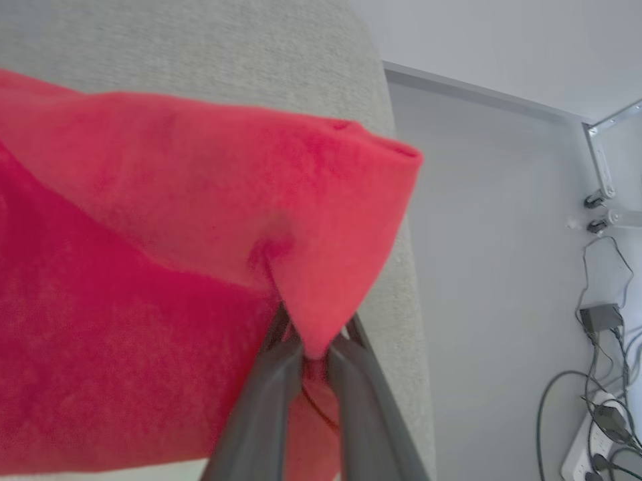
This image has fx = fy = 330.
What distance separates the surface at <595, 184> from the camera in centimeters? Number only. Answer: 92.0
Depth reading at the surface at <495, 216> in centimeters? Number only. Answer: 75.4
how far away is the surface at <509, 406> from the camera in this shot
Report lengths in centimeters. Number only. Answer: 65.7
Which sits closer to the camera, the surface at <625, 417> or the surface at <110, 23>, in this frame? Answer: surface at <110, 23>
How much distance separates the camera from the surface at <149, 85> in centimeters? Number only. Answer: 19.3
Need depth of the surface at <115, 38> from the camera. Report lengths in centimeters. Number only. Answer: 19.3
